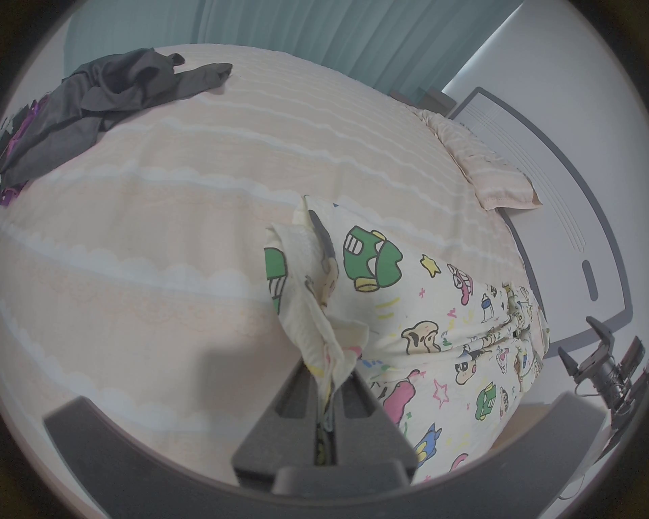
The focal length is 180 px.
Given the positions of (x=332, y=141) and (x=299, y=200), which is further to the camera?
(x=332, y=141)

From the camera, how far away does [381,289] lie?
10.9cm

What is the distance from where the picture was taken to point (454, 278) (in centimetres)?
13.6

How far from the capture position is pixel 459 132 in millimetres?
588

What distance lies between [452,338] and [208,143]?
0.913 feet

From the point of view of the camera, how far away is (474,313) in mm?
136

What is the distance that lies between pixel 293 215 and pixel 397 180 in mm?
172

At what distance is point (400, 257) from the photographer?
121 mm

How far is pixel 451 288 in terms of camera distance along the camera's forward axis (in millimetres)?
131

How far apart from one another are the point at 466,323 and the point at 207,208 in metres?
0.233

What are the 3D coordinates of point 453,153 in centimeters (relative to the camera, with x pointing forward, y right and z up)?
(52.5, 51.3, 42.0)

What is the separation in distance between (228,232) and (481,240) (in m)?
0.426

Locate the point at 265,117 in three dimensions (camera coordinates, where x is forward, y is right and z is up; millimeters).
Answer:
(175, -72, 178)

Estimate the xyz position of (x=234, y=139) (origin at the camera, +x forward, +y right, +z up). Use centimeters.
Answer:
(13.9, -8.8, 11.8)

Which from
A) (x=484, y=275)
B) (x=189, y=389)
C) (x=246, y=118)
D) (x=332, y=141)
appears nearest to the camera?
(x=189, y=389)

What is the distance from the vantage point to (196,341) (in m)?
0.074

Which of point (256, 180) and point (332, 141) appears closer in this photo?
point (256, 180)

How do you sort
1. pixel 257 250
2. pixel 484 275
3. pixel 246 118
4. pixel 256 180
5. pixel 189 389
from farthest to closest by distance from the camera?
pixel 484 275 → pixel 246 118 → pixel 256 180 → pixel 257 250 → pixel 189 389

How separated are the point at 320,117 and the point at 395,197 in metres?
0.172

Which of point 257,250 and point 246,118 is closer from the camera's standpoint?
point 257,250

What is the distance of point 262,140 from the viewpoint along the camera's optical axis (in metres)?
0.152

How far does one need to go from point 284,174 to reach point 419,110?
1055mm

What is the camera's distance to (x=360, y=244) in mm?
115
